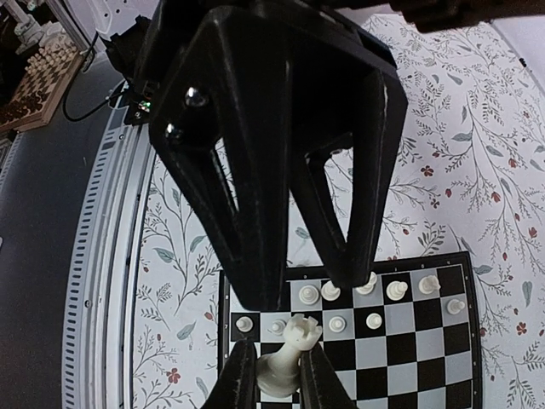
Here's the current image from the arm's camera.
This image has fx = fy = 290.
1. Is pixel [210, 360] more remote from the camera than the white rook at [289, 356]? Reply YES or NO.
YES.
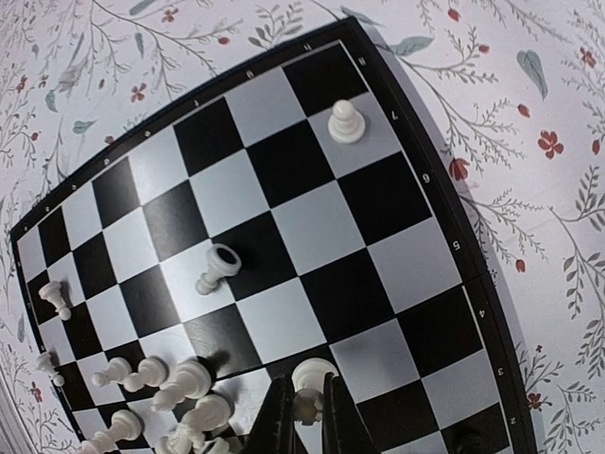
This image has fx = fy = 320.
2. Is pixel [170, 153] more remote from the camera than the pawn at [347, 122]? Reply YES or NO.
YES.
